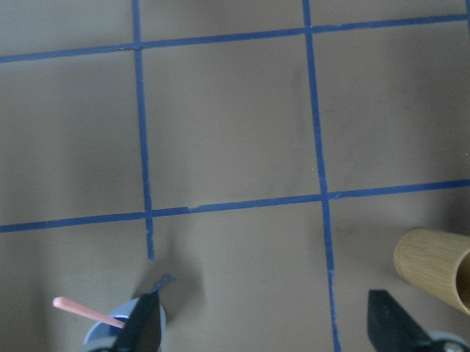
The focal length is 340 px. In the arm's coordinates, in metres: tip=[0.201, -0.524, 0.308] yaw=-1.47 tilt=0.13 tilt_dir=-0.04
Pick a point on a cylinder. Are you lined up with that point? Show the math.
Cylinder: pixel (431, 258)
Going straight down, the gripper lands at: (242, 225)
Gap right in the image ≈ 0.213 m
Gap up in the image ≈ -0.032 m
Image right, in the arm's axes = (cos(yaw), sin(yaw)) = (cos(-1.47), sin(-1.47)) = (0.101, -0.995)
Image up, in the arm's axes = (-sin(yaw), cos(yaw)) = (0.995, 0.101)
Move = gap right × image right + gap up × image up = 0.213 × (0.101, -0.995) + (-0.032) × (0.995, 0.101) = (-0.010, -0.215) m
Target = tip + move = (0.201, -0.524) + (-0.010, -0.215) = (0.191, -0.739) m
Distance to move = √((-0.010)² + (-0.215)²) = 0.215 m
Lined up (within 0.02 m)? 0.215 ≥ 0.02, so no
